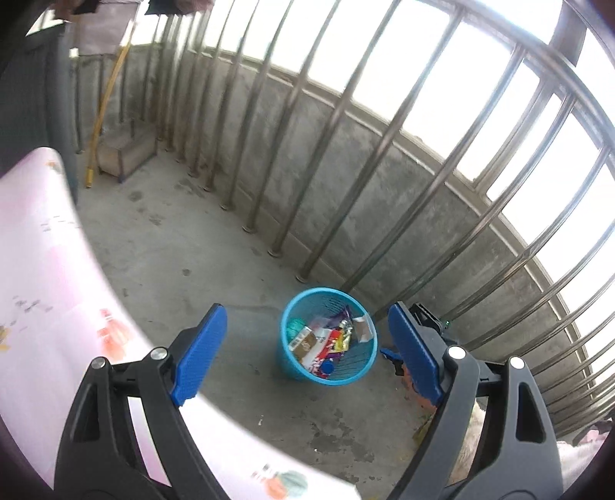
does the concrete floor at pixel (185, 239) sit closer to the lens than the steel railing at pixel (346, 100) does no
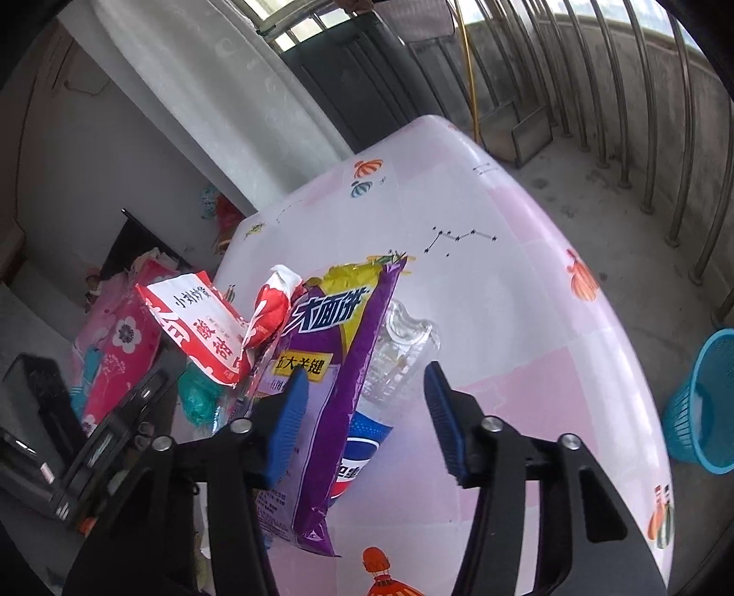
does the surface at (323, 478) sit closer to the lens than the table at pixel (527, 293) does yes
